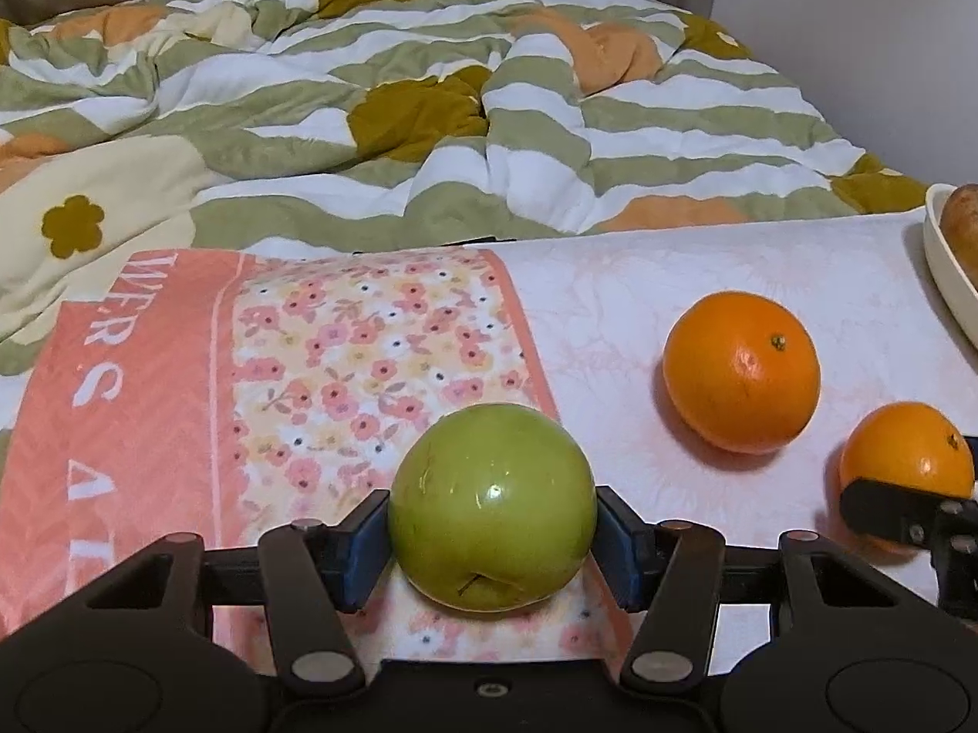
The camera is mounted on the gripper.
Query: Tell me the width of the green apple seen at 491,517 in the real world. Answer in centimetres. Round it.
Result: around 5 centimeters
